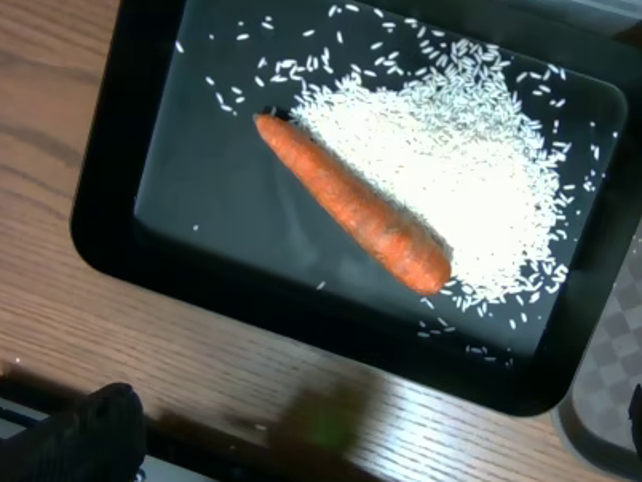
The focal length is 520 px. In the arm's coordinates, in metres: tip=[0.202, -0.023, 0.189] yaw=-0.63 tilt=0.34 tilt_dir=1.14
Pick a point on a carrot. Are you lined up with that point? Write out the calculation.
Carrot: pixel (400, 243)
Spot straight below the gripper: (404, 253)
Offset right in the image ≈ -0.003 m
Offset up in the image ≈ 0.004 m
Image right, in the arm's axes = (cos(yaw), sin(yaw)) = (cos(-0.63), sin(-0.63)) = (0.808, -0.589)
Image up, in the arm's axes = (-sin(yaw), cos(yaw)) = (0.589, 0.808)
Move = offset right × image right + offset up × image up = -0.003 × (0.808, -0.589) + 0.004 × (0.589, 0.808) = (0.000, 0.005) m
New position = tip + move = (0.202, -0.023) + (0.000, 0.005) = (0.202, -0.018) m
Length of the move = √(0.000² + 0.005²) = 0.005 m
Lined up (within 0.02 m)? 0.005 < 0.02, so yes
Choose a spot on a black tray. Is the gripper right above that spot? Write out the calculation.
Black tray: pixel (208, 264)
Spot straight below the gripper: (404, 253)
Offset right in the image ≈ -0.116 m
Offset up in the image ≈ -0.015 m
Image right, in the arm's axes = (cos(yaw), sin(yaw)) = (cos(-0.63), sin(-0.63)) = (0.808, -0.589)
Image up, in the arm's axes = (-sin(yaw), cos(yaw)) = (0.589, 0.808)
Move = offset right × image right + offset up × image up = -0.116 × (0.808, -0.589) + (-0.015) × (0.589, 0.808) = (-0.103, 0.056) m
New position = tip + move = (0.202, -0.023) + (-0.103, 0.056) = (0.099, 0.033) m
Length of the move = √((-0.103)² + 0.056²) = 0.117 m
Lined up (within 0.02 m)? 0.117 ≥ 0.02, so no
